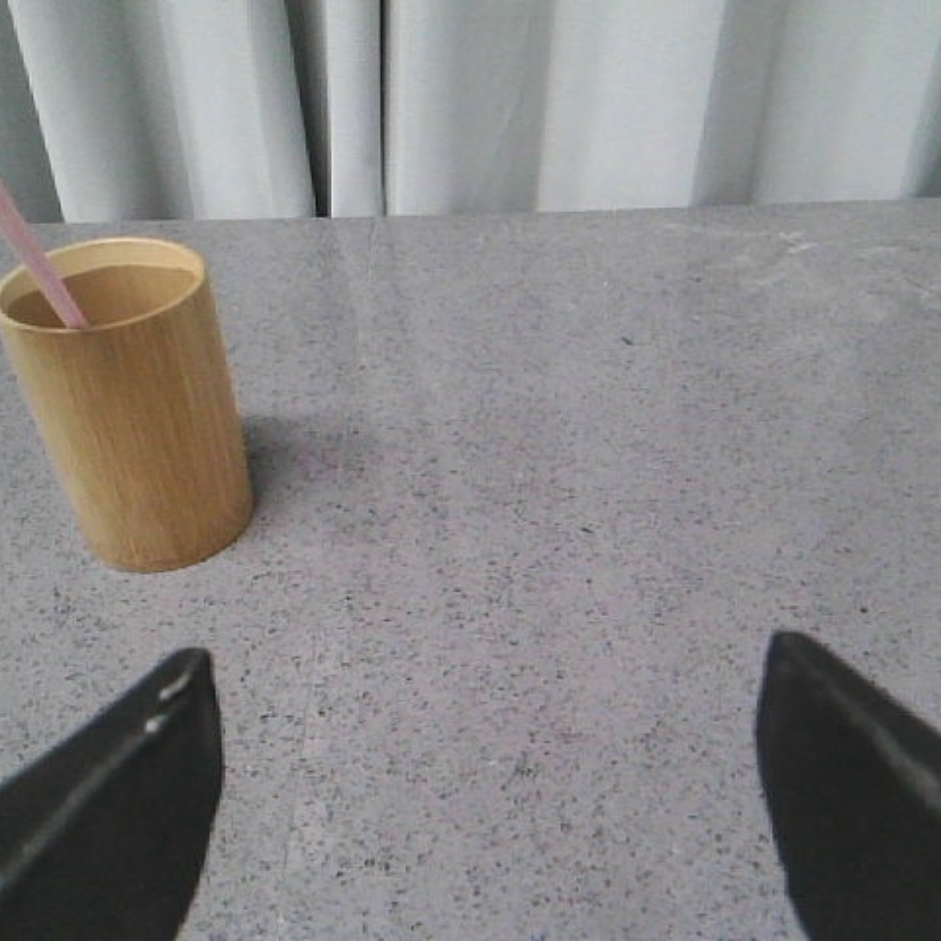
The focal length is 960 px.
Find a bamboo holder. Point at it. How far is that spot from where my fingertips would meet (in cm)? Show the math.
Where the fingertips would meet: pixel (510, 712), depth ≈ 11.7 cm
Bamboo holder: pixel (128, 393), depth ≈ 37.9 cm
Forward = object depth − fingertip depth = 37.9 − 11.7 = 26.2 cm
Right of the fingertips ≈ -14.3 cm
Down from the fingertips ≈ -5.3 cm
Straight-line distance = √(forward² + right² + down²) = √(26.2² + (-14.3)² + (-5.3)²) = 30.3 cm
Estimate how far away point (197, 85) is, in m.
0.685
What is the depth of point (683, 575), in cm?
43.5
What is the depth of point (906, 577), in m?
0.433
